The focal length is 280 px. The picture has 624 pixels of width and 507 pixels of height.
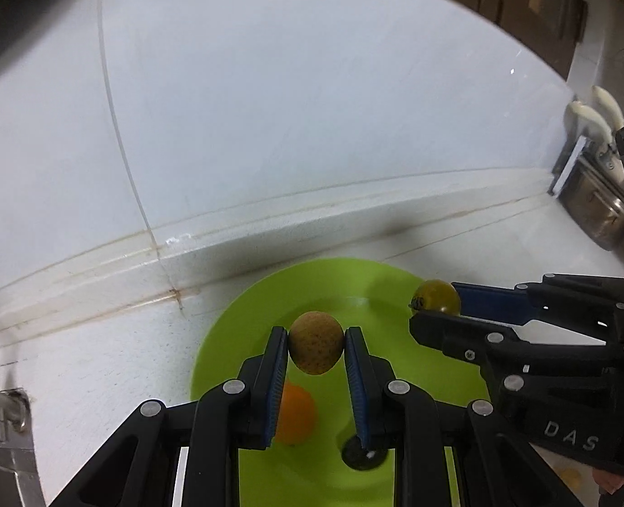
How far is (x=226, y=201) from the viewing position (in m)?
0.201

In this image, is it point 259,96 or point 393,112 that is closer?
point 259,96

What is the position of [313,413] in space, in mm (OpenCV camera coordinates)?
(1, 93, 145)

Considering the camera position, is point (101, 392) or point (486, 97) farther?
point (486, 97)

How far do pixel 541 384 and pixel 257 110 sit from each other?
0.196m

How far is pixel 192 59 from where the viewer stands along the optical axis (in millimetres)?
119

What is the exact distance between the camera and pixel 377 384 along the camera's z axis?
0.079 metres

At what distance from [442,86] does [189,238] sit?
0.250 metres

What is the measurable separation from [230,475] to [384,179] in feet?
0.838

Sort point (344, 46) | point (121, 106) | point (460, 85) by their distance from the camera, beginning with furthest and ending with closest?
point (460, 85) > point (344, 46) > point (121, 106)

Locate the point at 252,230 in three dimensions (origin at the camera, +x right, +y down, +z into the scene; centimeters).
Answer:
(-4.7, -1.9, 21.8)

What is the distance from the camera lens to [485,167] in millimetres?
309

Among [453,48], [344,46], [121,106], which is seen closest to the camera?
[121,106]

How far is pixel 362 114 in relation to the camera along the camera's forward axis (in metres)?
0.192

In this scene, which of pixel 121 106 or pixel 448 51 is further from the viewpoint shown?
pixel 448 51

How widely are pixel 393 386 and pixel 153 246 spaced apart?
19.5cm

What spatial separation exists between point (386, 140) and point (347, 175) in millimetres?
46

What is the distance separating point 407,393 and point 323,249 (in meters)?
0.197

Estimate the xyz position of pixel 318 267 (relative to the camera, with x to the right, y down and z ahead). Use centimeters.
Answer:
(0.5, 1.1, 22.6)

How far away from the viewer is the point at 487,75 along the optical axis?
0.198 meters

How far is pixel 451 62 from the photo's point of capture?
0.583ft

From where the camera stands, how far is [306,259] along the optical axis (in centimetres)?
25.9

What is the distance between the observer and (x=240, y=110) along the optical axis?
0.509 ft
